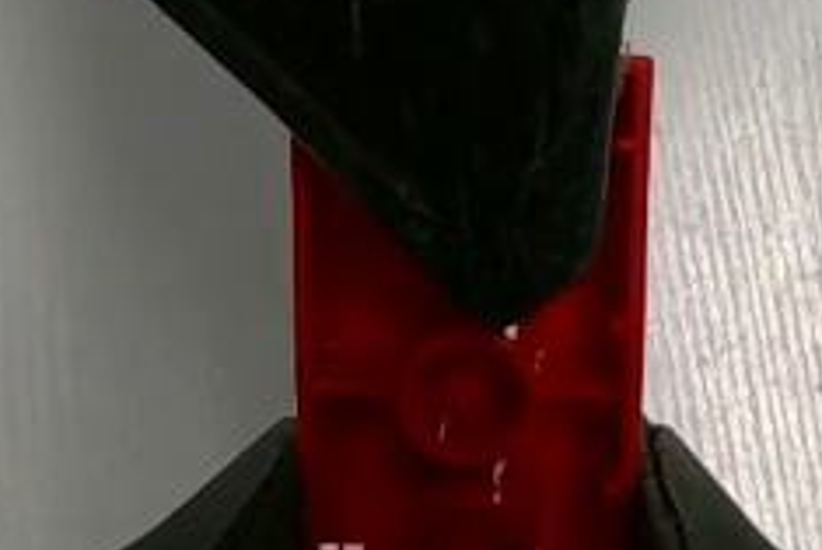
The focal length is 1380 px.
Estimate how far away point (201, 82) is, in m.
0.294
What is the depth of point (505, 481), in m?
0.133
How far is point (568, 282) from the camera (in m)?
0.119
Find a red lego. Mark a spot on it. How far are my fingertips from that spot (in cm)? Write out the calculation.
Where the fingertips would meet: pixel (478, 457), depth ≈ 14.9 cm
Red lego: pixel (470, 450), depth ≈ 13.0 cm
Forward = object depth − fingertip depth = 13.0 − 14.9 = -1.9 cm
Right of the fingertips ≈ 0.0 cm
Down from the fingertips ≈ -0.3 cm
Distance = √(forward² + right² + down²) = √((-1.9)² + 0.0² + (-0.3)²) = 1.9 cm
